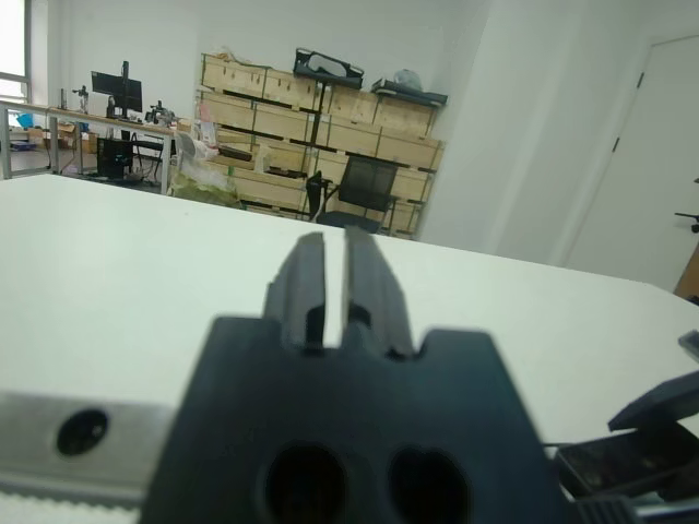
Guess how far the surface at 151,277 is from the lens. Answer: 32.8 centimeters
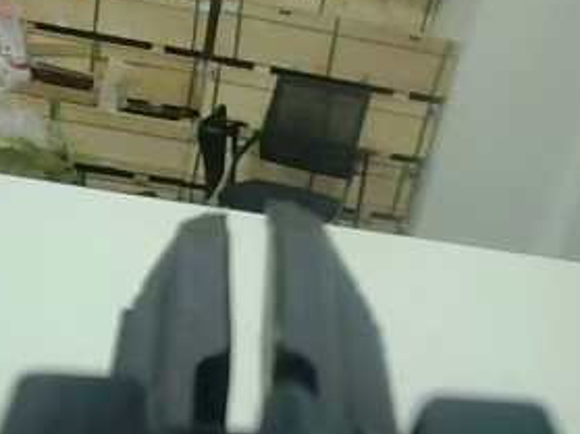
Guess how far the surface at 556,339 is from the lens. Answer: 49.0 centimeters
